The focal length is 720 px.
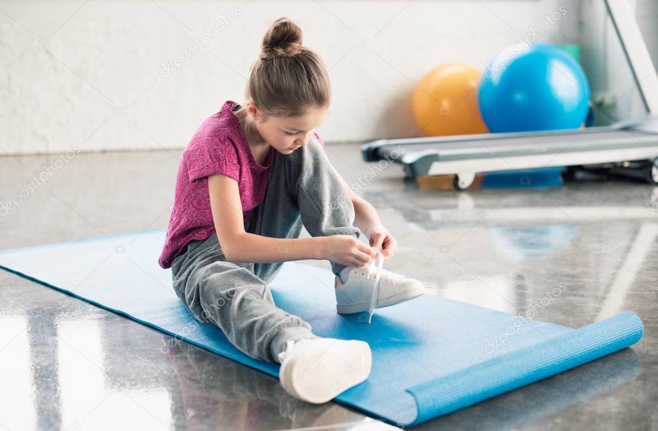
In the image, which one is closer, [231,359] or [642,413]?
[642,413]

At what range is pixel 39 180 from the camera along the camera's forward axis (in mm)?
4207

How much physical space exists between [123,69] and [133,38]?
10.0 inches

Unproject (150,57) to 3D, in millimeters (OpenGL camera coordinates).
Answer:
(-1448, 1281, -5789)

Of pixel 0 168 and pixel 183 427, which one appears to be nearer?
pixel 183 427

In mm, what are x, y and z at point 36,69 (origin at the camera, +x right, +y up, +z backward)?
(-2230, 1120, -5461)

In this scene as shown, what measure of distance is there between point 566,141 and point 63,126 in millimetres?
3787

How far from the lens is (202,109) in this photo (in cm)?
600

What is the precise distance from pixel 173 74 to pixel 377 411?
5.12m

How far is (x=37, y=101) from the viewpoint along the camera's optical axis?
5.50 metres

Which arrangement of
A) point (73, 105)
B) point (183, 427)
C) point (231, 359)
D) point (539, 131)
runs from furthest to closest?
point (73, 105)
point (539, 131)
point (231, 359)
point (183, 427)

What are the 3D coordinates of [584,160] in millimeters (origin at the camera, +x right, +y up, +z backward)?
(1368, 296, -3822)

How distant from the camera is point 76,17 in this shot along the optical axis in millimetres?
5527

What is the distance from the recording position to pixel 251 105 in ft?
4.94

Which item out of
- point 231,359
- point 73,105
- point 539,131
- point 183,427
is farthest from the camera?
point 73,105

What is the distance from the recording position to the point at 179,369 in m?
1.40

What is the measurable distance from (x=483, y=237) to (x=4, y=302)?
161 cm

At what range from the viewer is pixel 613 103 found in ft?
19.3

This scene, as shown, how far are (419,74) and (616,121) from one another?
1.79m

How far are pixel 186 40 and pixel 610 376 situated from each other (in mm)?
5125

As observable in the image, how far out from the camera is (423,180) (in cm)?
423

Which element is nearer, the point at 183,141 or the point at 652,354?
the point at 652,354

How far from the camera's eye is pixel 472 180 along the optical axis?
3.77 m
